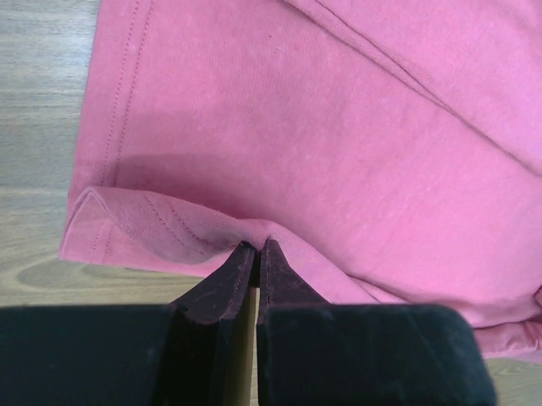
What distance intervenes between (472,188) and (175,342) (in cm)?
24.2

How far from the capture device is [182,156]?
0.175m

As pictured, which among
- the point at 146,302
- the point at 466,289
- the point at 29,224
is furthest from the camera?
the point at 466,289

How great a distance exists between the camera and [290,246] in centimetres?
19.2

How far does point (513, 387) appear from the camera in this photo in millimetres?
397

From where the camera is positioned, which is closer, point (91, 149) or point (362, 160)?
point (91, 149)

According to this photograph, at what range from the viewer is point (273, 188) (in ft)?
0.630

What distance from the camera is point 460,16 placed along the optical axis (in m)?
0.176

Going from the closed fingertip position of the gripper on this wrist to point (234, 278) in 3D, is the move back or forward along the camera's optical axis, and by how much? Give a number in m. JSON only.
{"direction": "back", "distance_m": 0.054}

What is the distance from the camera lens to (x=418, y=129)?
202mm

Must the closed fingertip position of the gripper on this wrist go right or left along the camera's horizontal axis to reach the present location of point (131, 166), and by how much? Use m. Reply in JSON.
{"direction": "left", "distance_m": 0.067}

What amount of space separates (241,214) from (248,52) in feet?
0.288

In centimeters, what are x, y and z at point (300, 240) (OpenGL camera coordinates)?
(1.6, -2.0, -20.4)

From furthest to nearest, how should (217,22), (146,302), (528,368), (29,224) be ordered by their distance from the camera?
(528,368) > (146,302) > (29,224) > (217,22)

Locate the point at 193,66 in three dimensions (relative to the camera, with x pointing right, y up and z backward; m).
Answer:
(-0.038, 0.067, -0.156)

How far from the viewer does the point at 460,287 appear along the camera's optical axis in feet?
0.919

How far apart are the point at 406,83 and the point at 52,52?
0.173 m

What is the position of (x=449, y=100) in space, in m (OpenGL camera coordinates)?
(0.103, 0.063, -0.193)

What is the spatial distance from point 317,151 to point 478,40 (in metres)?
0.110

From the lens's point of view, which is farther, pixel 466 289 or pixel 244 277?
pixel 466 289

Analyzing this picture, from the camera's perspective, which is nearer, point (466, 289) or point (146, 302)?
point (146, 302)

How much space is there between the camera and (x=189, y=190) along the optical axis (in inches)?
7.23

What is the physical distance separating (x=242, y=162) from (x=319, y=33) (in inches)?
3.00

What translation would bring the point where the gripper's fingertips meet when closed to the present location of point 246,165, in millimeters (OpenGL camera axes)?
(-9, 40, -34)

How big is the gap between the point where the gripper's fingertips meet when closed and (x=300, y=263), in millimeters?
56

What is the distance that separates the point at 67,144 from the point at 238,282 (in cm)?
12.3

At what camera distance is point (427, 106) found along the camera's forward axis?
0.197m
